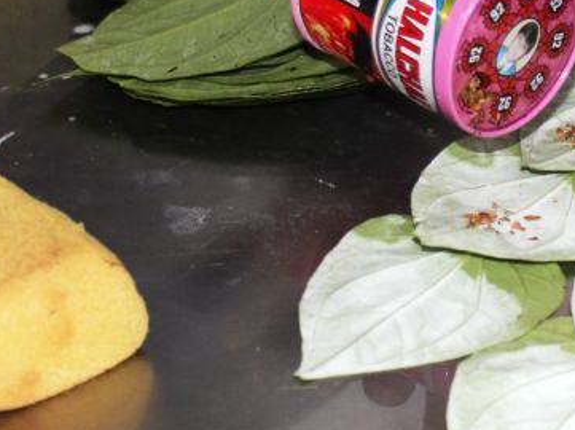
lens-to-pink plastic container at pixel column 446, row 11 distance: 78.8 cm
